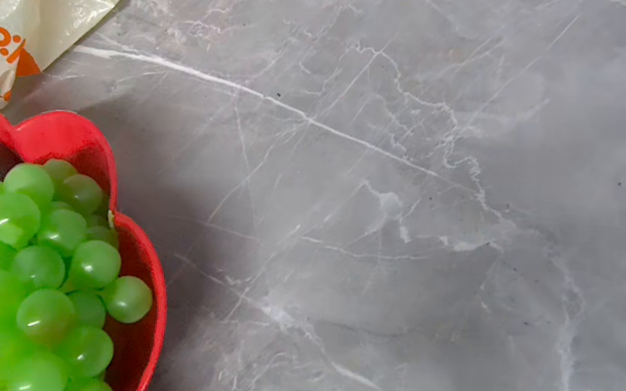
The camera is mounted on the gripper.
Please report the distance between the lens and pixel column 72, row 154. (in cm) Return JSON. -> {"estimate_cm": 25.2}
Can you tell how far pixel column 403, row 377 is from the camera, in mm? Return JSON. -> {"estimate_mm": 215}
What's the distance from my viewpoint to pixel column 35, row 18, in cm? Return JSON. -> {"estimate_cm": 30.8}
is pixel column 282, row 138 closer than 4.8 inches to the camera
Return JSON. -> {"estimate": false}
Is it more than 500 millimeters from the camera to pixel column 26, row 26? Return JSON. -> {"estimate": false}
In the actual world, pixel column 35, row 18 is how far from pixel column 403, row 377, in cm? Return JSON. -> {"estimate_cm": 27.7}
